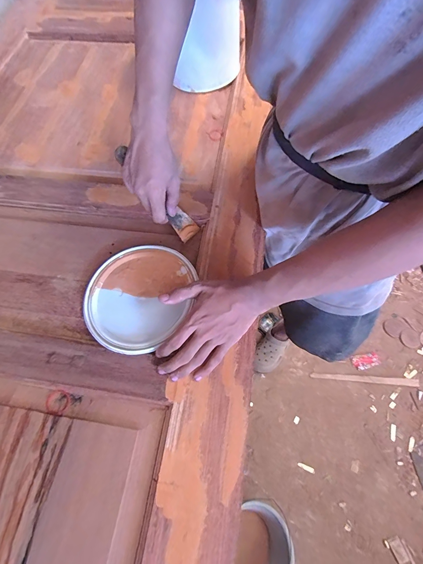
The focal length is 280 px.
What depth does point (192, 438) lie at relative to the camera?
353 millimetres

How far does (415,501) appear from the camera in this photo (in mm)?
1023

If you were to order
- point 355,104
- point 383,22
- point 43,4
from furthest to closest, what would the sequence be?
1. point 43,4
2. point 355,104
3. point 383,22

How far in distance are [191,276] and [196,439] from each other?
22.6 centimetres

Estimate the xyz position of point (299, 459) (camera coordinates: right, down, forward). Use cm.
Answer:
(34.3, 69.1, 108.8)

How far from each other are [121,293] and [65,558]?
0.322 meters

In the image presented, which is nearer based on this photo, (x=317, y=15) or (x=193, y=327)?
(x=317, y=15)

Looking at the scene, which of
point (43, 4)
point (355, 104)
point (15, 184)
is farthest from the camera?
point (43, 4)

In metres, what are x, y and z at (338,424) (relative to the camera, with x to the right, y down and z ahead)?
(0.513, 0.576, 1.130)

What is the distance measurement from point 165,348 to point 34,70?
2.733 feet

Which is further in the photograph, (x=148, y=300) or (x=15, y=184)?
(x=15, y=184)

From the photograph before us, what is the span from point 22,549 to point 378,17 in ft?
1.952

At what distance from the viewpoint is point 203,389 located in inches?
14.85

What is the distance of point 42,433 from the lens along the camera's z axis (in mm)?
372

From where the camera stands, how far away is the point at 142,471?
34.9 centimetres

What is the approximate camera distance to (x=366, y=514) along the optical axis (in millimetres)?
1018

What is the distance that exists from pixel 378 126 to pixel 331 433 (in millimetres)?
1214

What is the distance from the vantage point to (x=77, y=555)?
0.319m

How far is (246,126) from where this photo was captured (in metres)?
0.584

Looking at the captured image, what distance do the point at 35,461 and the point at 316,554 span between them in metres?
1.115

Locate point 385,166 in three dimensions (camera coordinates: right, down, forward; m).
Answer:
(0.154, -0.102, 0.248)

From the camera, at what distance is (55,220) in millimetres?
523

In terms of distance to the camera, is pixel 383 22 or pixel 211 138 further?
pixel 211 138
